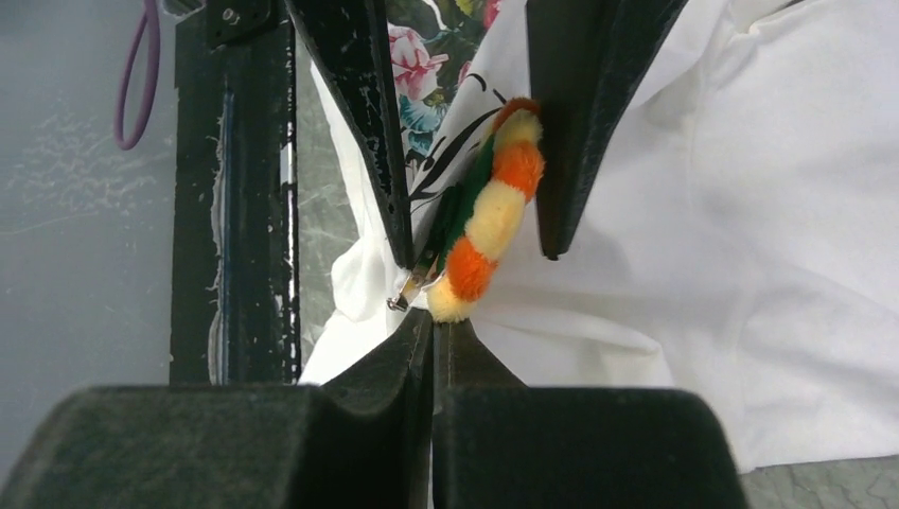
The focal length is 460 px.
- the white garment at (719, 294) sideways distance from gripper: right by 12.2 cm
- fingertips to the white garment along approach axis: 3.6 cm
